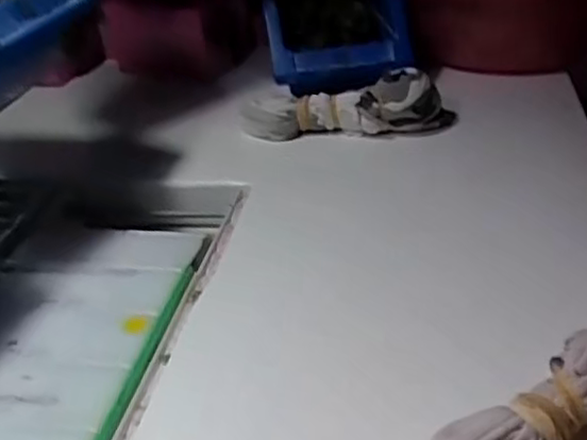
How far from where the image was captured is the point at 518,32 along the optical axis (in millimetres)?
550

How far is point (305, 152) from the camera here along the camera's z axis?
1.831 feet

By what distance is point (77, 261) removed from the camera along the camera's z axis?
0.43 metres

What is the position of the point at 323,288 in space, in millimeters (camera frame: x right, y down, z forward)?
(29, 65, 655)

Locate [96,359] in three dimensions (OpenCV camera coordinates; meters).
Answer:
(-0.097, 0.069, 0.353)

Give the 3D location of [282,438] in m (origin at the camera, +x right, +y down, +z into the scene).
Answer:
(-0.011, 0.222, 0.708)

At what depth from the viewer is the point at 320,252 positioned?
2.073 ft

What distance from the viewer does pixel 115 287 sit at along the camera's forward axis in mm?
401

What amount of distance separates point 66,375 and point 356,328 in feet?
1.24

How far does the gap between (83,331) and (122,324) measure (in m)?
0.02

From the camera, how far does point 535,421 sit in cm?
26.7

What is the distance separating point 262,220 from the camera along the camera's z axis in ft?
2.00

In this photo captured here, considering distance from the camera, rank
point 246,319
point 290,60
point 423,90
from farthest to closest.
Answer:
point 246,319
point 290,60
point 423,90

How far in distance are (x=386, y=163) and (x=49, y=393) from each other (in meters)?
0.32

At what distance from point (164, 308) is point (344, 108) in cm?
23.0

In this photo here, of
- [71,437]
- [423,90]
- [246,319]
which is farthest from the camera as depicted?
[246,319]

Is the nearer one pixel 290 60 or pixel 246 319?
pixel 290 60

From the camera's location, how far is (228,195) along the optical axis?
50.6 centimetres

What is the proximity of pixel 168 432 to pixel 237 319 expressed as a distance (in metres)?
0.13

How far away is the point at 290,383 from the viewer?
69.7cm

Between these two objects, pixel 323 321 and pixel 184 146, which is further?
pixel 323 321

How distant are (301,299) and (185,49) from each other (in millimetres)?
262

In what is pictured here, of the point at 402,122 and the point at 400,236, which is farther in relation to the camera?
the point at 400,236
